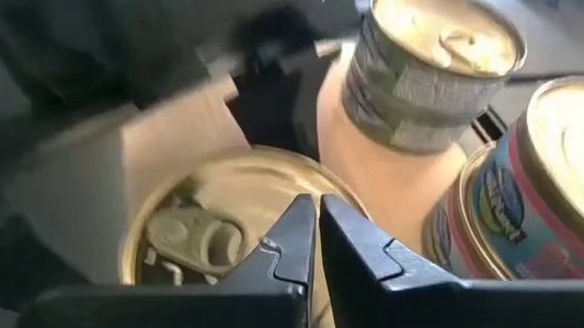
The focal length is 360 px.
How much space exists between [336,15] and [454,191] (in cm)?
9.7

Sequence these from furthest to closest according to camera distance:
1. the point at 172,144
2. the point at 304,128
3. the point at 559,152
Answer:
1. the point at 172,144
2. the point at 304,128
3. the point at 559,152

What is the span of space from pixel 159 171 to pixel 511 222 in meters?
0.158

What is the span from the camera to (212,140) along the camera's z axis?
0.200 m

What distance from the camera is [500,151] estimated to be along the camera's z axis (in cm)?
14.2

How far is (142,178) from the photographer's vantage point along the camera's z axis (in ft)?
0.587

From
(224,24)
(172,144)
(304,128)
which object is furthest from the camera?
(172,144)

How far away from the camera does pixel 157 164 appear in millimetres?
185

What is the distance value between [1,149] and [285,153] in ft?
0.316

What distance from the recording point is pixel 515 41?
0.196m

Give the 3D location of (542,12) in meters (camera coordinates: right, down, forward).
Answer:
(1.872, -1.132, 2.605)

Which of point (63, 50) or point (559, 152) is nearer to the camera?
point (63, 50)

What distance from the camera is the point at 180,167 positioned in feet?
0.611

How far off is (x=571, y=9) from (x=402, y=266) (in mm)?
3620

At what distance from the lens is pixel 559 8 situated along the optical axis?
2.692 m

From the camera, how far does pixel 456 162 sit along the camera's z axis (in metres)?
0.225

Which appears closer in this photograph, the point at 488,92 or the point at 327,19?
the point at 327,19

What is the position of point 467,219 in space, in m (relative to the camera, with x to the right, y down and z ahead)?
(0.075, 0.024, 0.153)

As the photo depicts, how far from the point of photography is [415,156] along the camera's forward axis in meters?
0.222

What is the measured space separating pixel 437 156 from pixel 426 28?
7.9cm

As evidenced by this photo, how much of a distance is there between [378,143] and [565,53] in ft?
9.256

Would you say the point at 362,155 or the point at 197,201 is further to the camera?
the point at 362,155

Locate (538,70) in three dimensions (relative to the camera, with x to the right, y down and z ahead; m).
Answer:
(1.502, -0.571, 2.141)
